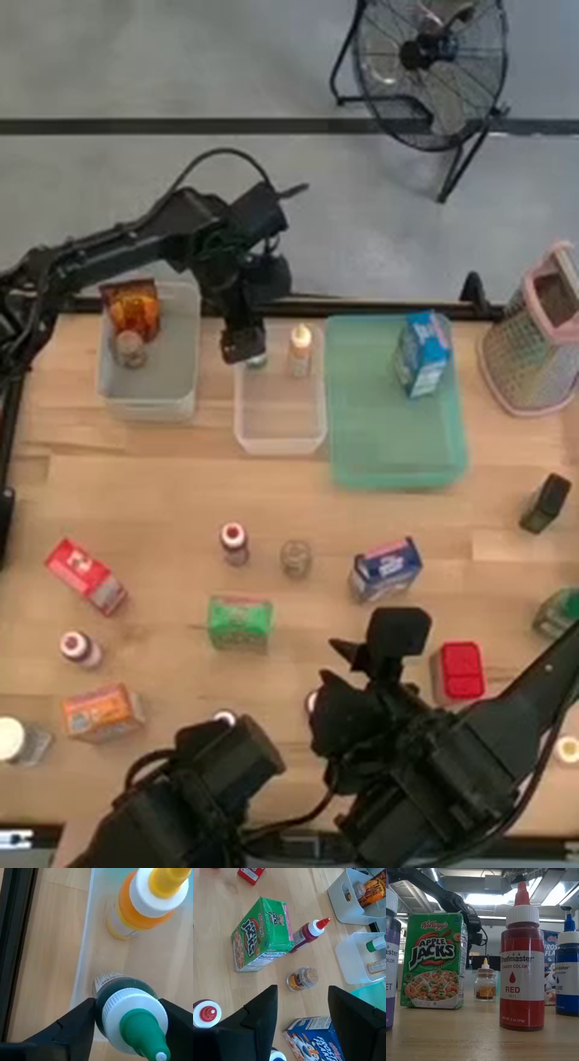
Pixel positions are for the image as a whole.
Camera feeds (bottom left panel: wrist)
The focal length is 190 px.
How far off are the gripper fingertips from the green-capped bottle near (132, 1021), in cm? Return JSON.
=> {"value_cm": 3.6}
